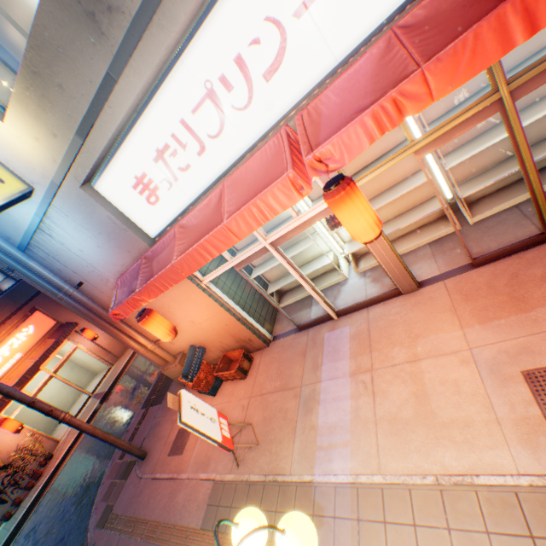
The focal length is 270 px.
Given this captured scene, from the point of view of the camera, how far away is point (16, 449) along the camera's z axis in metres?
12.5

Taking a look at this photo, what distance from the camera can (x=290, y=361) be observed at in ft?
20.5

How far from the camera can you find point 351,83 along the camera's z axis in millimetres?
3029

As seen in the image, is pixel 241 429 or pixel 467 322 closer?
pixel 467 322

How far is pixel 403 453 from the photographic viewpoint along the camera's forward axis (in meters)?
3.55

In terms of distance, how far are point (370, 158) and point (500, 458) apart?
198 inches

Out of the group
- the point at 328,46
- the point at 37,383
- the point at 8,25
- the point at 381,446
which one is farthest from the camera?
the point at 37,383

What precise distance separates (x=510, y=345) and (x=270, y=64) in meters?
4.78

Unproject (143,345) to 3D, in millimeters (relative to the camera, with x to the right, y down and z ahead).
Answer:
(-3802, 2146, 8031)

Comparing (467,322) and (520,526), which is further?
(467,322)

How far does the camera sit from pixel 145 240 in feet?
18.6

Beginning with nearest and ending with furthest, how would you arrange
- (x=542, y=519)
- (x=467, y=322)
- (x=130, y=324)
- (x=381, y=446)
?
(x=542, y=519), (x=381, y=446), (x=467, y=322), (x=130, y=324)

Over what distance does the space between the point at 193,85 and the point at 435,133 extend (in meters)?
3.34

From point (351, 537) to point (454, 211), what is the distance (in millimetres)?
6035

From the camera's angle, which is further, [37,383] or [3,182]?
[37,383]

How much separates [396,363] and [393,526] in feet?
6.78

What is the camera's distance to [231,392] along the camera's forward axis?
694 cm

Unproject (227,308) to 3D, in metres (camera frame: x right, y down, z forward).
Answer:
(-1.11, 0.86, 6.63)

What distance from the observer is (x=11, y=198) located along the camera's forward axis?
16.2 feet

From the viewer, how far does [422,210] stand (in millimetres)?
5660

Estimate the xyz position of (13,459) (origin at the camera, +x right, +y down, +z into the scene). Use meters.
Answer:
(-11.28, 8.10, 11.86)

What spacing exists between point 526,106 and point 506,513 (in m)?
5.75

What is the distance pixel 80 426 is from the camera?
6.78 metres
